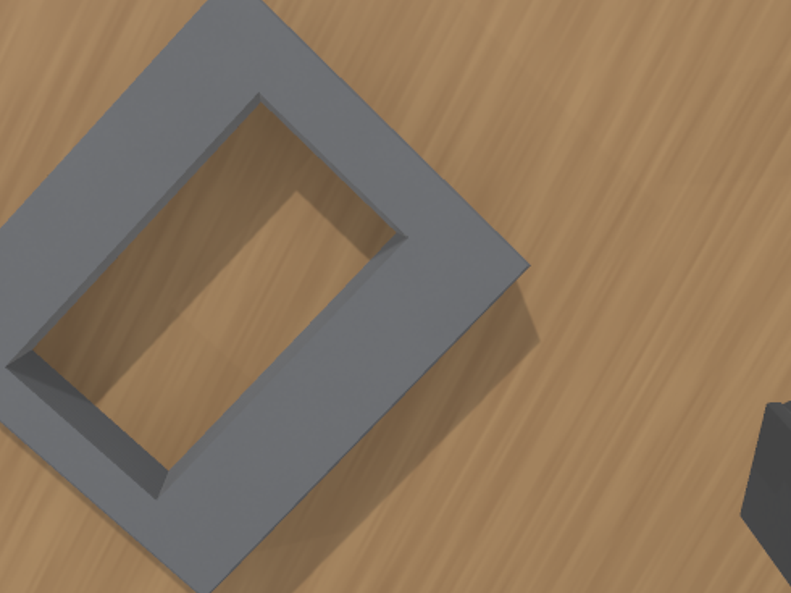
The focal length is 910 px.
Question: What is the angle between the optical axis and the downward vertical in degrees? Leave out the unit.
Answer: 10

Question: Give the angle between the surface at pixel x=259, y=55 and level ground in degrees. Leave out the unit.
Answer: 0

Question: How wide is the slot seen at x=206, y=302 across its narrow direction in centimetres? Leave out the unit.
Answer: 3.7

